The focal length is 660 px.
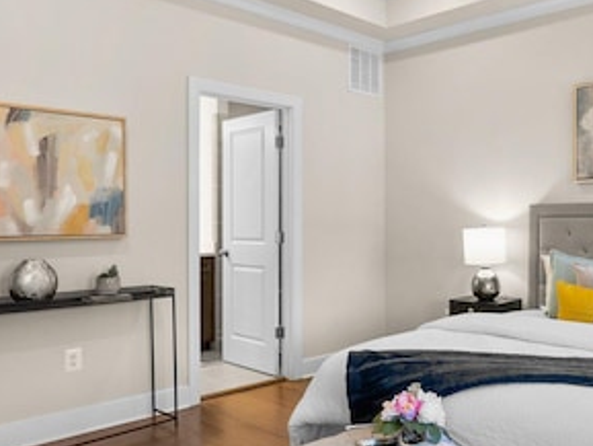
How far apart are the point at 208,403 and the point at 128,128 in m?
1.83

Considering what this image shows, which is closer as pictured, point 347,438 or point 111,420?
point 347,438

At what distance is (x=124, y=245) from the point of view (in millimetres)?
4038

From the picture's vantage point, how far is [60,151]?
377 centimetres

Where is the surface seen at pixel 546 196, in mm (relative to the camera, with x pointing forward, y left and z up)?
(4349, -1735, 185)

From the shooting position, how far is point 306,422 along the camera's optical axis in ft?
9.41

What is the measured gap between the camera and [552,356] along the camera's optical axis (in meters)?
2.61

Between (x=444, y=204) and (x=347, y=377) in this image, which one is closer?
(x=347, y=377)

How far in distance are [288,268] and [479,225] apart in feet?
4.80

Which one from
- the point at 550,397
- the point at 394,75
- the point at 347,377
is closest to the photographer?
the point at 550,397

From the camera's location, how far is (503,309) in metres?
4.30

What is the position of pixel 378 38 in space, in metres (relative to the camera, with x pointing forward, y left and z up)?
(5.29, -0.68, 1.49)

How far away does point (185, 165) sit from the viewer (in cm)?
428

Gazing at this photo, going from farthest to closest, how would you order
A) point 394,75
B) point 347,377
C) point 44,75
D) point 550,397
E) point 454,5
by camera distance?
point 394,75 > point 454,5 > point 44,75 > point 347,377 > point 550,397

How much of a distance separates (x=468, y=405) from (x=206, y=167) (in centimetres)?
424

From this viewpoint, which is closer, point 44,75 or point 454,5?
point 44,75

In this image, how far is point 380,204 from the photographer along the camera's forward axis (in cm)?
548

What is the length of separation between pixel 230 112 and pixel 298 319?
226cm

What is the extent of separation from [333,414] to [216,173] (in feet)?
11.9

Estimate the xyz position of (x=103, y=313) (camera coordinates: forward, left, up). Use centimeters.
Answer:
(399, 109, -53)

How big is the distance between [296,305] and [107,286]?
5.17 ft

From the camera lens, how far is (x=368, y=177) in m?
5.39

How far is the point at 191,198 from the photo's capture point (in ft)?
14.1
